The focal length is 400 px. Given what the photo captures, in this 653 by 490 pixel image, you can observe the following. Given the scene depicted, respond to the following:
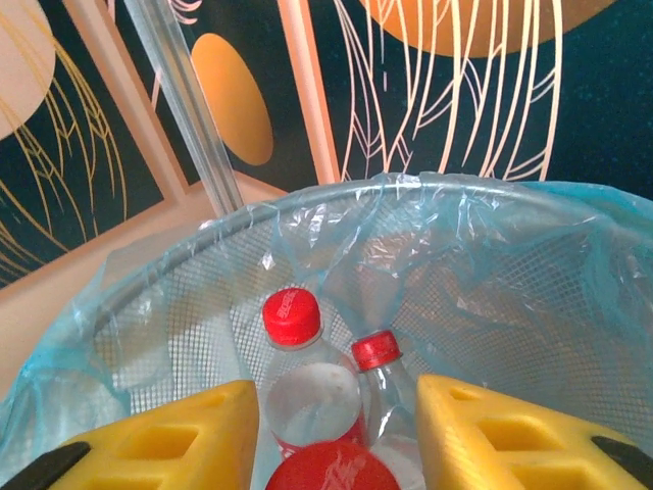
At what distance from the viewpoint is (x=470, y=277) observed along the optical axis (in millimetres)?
217

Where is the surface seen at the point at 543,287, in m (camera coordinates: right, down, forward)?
(0.103, 0.018, 0.191)

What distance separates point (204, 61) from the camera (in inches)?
20.69

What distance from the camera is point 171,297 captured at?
195 millimetres

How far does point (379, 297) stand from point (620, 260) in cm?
12.7

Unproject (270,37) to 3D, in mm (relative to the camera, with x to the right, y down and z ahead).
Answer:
(-56, -215, 407)

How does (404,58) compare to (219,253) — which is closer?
(219,253)

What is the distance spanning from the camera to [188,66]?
55.3cm

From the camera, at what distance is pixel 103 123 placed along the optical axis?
53.4 centimetres

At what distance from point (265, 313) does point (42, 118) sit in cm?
46.0

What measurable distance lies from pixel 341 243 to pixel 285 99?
280 millimetres

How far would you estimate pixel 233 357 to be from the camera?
0.753ft

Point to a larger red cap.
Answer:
[327, 472]

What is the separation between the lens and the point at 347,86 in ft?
1.211

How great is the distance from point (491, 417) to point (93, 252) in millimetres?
631

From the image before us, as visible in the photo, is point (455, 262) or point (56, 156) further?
point (56, 156)

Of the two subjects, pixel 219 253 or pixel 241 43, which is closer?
pixel 219 253

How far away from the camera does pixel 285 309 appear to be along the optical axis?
0.685 feet
